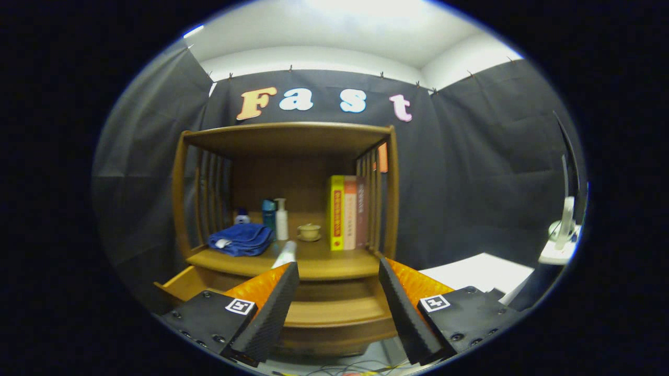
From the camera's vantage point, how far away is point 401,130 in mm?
946

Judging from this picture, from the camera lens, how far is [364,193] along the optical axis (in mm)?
560

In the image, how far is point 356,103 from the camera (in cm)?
91.5

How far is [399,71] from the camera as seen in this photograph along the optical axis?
3.548 feet

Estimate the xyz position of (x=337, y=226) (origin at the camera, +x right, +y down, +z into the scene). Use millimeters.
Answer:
(-7, 137, 544)

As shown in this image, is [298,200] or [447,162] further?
[447,162]

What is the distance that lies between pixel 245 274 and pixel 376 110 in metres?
1.116

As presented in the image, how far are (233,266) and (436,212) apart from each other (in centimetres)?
109.3

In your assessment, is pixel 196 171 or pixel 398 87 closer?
pixel 196 171

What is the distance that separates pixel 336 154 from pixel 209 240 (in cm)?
59.5

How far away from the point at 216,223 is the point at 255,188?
0.819ft

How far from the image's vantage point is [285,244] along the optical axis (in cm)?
58.9

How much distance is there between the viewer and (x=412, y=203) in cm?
92.5

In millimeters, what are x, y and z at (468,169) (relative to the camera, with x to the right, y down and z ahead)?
(889, -159, 901)

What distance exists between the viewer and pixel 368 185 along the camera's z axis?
0.565 metres

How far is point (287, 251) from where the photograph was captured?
1.560 ft

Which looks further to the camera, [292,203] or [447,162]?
[447,162]
